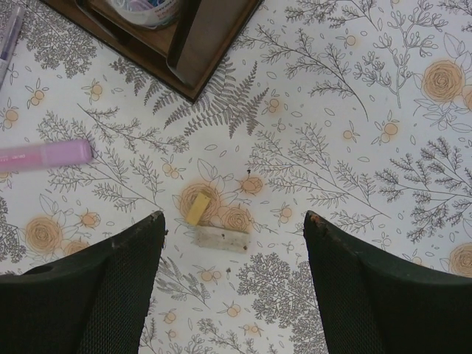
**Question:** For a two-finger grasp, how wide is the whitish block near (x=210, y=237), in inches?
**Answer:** Roughly 0.8 in.

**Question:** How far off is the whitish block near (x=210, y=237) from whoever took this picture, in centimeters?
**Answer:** Roughly 28.7 cm.

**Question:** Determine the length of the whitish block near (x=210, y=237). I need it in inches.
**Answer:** Roughly 2.0 in.

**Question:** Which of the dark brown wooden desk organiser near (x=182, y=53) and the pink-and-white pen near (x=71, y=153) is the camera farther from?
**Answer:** The pink-and-white pen.

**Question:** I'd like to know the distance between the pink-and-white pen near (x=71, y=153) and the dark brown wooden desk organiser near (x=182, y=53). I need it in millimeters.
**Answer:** Roughly 160 mm.

